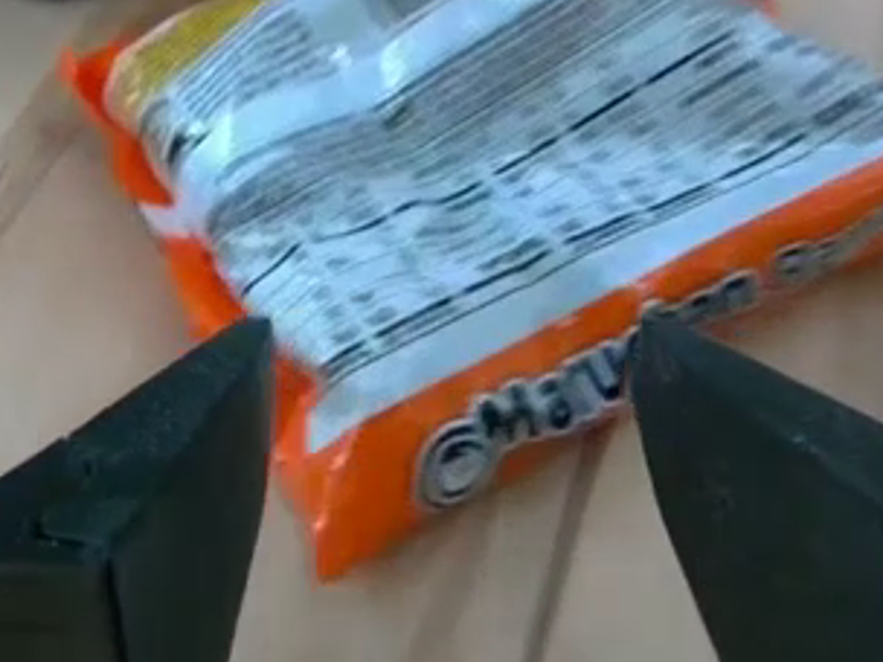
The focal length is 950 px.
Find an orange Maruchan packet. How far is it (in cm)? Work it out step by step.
Location: (538, 201)
Opposite edges: (193, 321), (770, 21)
Apparent size = √((770 - 193)² + (321 - 21)²) = 650 px
Physical size ≈ 11.7 cm
Distance = focal length × physical size / apparent size = 950 × 11.7 / 650 = 17.1 cm
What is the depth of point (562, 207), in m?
0.157
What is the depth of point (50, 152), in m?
0.198
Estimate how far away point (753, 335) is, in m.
0.165
